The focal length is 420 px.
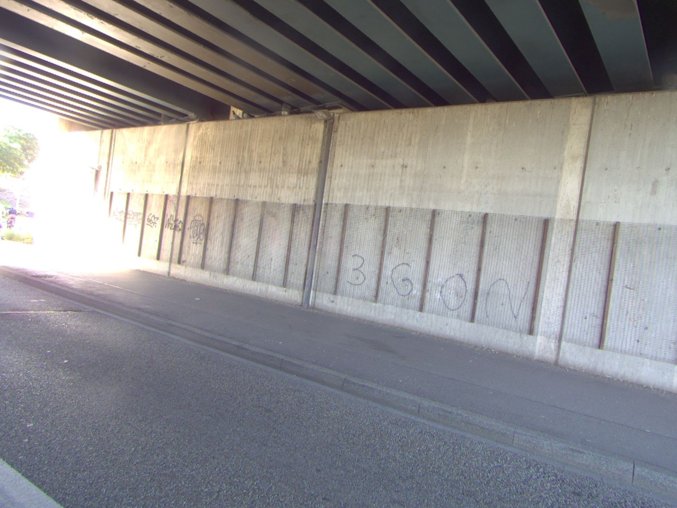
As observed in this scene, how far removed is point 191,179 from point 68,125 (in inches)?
370

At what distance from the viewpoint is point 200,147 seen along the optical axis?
41.6ft

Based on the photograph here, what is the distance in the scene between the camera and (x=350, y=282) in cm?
934

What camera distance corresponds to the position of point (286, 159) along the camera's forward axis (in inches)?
422

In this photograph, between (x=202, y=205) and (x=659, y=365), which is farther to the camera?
(x=202, y=205)

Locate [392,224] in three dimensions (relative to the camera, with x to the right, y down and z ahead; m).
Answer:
(1.17, -0.60, 8.84)

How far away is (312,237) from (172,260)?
549 centimetres

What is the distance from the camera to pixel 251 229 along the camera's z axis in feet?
36.7

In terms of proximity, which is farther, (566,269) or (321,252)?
(321,252)

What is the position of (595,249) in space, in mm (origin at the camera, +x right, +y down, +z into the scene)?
(4261, -65, 6682)

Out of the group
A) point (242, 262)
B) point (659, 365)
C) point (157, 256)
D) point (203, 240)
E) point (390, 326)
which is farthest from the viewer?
point (157, 256)

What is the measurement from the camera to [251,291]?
1106 cm

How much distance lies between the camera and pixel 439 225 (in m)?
8.28

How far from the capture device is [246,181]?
451 inches

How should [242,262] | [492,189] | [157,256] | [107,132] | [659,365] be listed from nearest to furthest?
[659,365] → [492,189] → [242,262] → [157,256] → [107,132]

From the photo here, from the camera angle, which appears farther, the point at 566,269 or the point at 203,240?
the point at 203,240

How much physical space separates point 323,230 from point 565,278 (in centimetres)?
525

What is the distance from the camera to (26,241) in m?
18.8

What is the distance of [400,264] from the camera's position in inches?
342

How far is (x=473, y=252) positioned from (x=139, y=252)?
35.9 ft

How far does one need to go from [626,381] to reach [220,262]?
31.8 ft

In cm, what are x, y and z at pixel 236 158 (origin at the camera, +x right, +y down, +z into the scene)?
(-281, -251, 1178)

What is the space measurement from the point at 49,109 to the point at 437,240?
15703mm
